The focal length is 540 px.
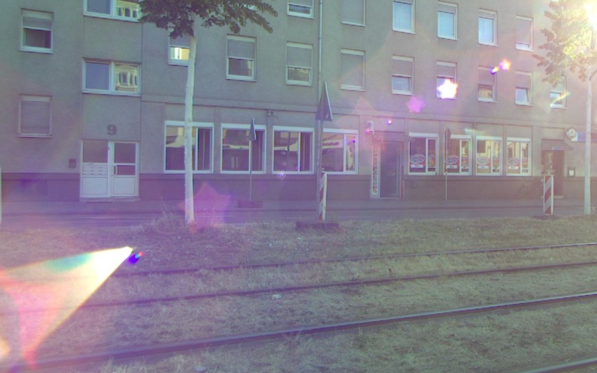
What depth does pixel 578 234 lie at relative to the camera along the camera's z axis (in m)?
11.1

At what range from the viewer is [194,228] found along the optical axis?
9.68 metres

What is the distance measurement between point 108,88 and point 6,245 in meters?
12.0

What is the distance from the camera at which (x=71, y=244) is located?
27.0 ft

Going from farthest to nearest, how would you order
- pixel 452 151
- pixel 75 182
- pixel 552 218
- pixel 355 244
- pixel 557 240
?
1. pixel 452 151
2. pixel 75 182
3. pixel 552 218
4. pixel 557 240
5. pixel 355 244

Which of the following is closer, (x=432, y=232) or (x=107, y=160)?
(x=432, y=232)

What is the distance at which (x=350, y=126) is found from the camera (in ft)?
76.2

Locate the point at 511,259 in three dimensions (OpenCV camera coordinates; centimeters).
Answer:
(322, 105, 815)

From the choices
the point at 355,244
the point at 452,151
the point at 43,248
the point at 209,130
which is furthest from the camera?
the point at 452,151

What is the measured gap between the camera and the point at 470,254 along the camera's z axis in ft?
28.3

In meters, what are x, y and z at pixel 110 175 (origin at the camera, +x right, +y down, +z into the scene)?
(-6.62, -0.40, 19.33)

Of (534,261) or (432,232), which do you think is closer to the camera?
(534,261)

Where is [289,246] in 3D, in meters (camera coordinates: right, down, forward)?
(-0.15, 0.93, 8.89)

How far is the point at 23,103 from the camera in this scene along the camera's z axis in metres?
18.0

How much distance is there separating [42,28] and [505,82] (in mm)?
21170

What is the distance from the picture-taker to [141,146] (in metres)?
19.5

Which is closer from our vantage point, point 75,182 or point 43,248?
point 43,248

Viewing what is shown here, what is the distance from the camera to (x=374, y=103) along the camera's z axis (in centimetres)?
2360

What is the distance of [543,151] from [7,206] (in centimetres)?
2598

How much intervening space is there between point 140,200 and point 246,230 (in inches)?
350

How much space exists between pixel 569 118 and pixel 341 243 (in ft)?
80.0

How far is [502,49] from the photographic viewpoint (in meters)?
26.5

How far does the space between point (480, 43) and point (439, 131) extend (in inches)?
193
